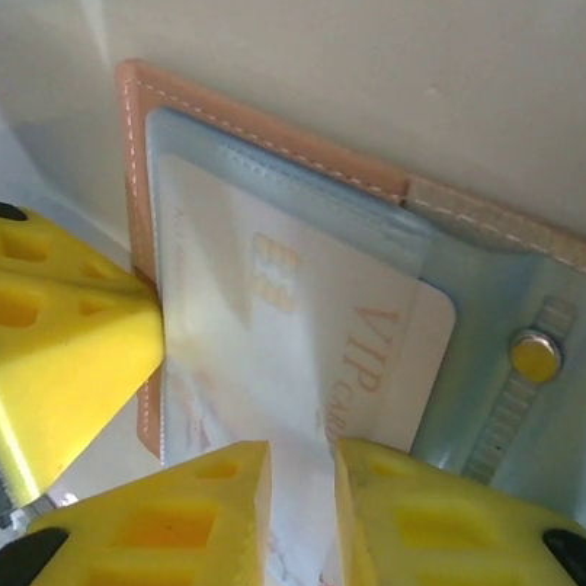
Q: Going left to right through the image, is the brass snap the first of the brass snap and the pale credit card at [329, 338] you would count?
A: no
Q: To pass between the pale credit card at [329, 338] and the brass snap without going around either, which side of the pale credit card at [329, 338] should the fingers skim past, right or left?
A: right
